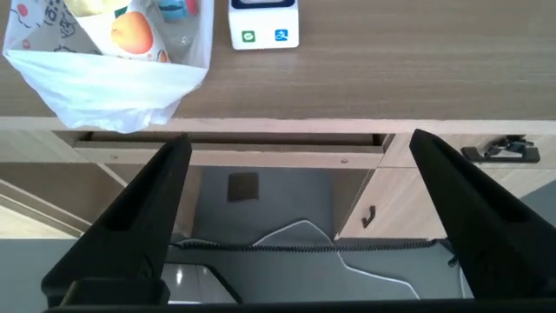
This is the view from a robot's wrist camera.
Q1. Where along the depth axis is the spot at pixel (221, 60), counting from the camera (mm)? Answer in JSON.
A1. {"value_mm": 412}

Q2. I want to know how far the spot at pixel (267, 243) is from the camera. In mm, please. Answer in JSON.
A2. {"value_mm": 988}

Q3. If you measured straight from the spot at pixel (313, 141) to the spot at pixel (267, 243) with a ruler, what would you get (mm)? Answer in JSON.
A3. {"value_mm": 632}

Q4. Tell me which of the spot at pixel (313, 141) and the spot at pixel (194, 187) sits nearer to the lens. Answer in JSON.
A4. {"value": "spot at pixel (313, 141)"}

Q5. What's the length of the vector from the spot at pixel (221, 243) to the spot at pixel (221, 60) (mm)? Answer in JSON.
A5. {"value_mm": 729}

